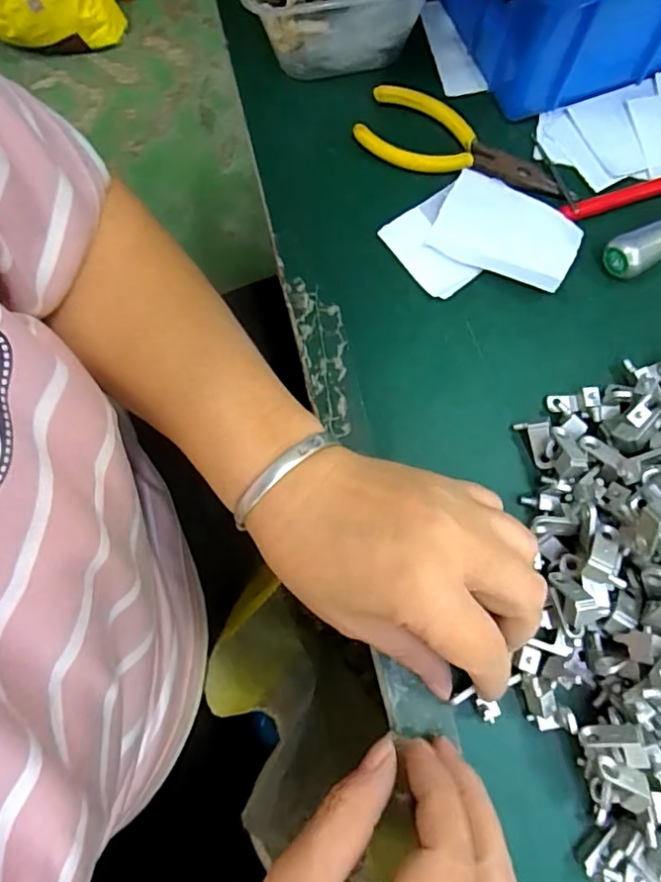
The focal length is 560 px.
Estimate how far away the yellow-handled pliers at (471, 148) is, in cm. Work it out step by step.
Opposite edges: (373, 98), (554, 179)
Real size across the view ~ 11.2 cm
Size in the image = sqrt((554 - 373)**2 + (179 - 98)**2) = 198 px
Depth = focal length * real size / size in the image = 560 * 11.2 / 198 = 31.7 cm
